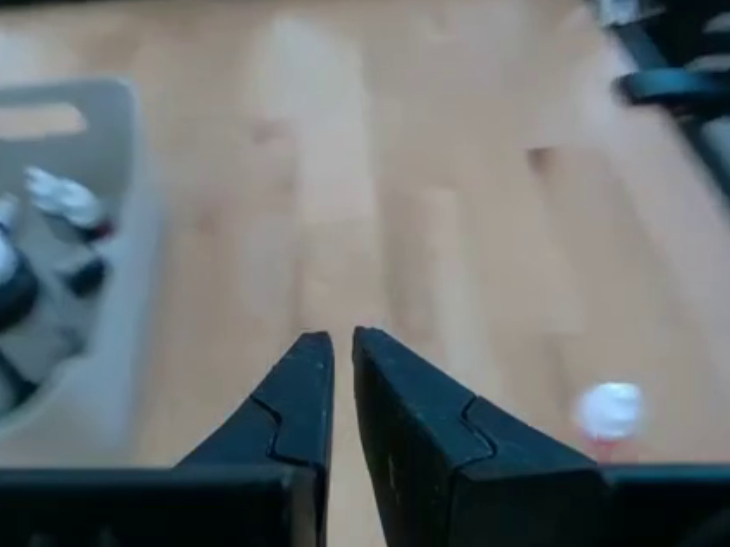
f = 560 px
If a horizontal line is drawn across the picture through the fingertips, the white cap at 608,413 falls below it.
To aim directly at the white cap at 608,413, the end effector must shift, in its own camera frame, down.
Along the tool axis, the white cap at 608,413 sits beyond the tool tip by 7cm.
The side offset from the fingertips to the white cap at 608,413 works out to 11cm to the right.
